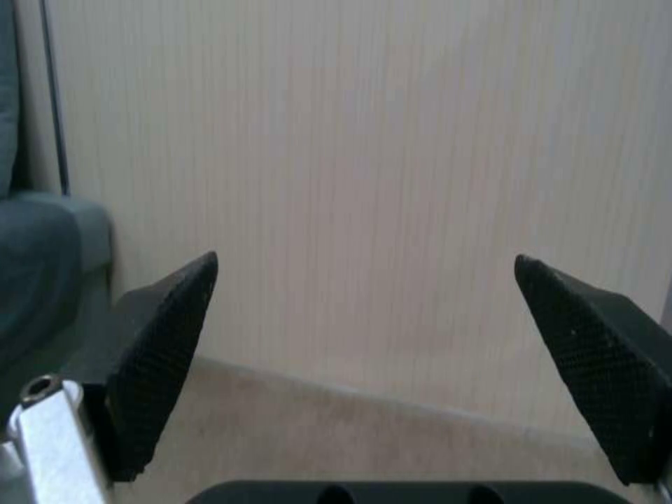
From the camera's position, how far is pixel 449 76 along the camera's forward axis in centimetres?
63.6

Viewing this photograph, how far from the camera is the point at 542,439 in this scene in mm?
753

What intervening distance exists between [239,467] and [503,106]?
0.701 meters

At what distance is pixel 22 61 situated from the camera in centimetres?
79.1

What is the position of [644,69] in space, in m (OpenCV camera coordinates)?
(0.523, -0.235, 0.576)

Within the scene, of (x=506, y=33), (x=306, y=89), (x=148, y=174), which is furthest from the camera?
(x=148, y=174)

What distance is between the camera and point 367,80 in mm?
665

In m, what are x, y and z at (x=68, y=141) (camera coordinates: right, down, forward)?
(-0.654, -0.206, 0.823)

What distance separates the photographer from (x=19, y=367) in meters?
0.637

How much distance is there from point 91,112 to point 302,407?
0.718 metres

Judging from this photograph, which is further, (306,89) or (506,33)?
(306,89)

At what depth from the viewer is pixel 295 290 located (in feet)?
2.617

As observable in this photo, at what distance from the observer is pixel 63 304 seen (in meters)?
0.707

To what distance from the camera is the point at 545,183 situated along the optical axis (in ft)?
2.115

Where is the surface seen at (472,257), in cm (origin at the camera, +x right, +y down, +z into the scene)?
(27.9, 0.6, 70.2)

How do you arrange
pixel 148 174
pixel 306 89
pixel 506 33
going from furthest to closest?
pixel 148 174, pixel 306 89, pixel 506 33

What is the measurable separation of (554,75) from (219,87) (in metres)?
0.651

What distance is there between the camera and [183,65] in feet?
2.393

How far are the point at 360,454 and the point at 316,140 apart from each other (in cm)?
48.7

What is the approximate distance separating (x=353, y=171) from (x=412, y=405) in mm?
434

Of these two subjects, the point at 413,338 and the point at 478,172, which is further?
the point at 413,338

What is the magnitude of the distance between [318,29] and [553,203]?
20.42 inches
